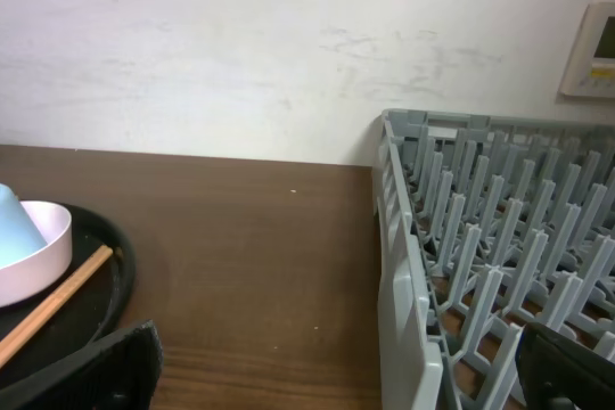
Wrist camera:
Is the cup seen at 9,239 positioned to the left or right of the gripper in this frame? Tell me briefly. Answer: It's left for the cup seen at 9,239.
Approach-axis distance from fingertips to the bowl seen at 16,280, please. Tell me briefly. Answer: 17.2 cm in the pointing direction.
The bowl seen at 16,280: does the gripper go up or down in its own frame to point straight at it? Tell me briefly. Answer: Shift down.
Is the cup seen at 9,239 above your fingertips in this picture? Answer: Yep.
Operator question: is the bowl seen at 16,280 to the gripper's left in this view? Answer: Yep.
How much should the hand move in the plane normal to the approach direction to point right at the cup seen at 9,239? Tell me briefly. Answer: You'd move 26.9 cm to the left and 8.1 cm down.
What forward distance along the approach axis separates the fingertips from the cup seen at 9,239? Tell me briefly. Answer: Approx. 18.8 cm.
